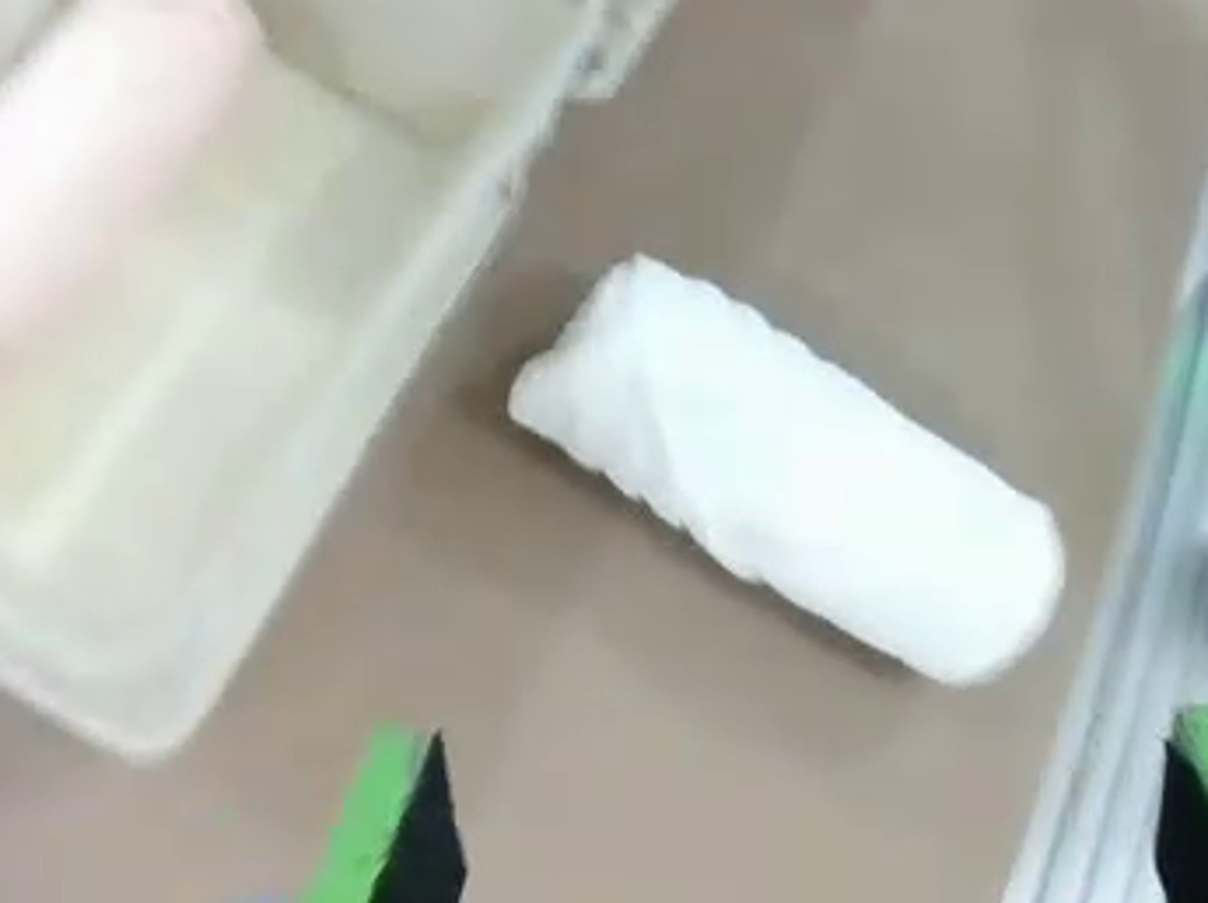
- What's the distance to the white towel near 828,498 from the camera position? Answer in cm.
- about 44.6 cm
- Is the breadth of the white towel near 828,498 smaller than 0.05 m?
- nope
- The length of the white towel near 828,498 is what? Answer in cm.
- about 20.5 cm
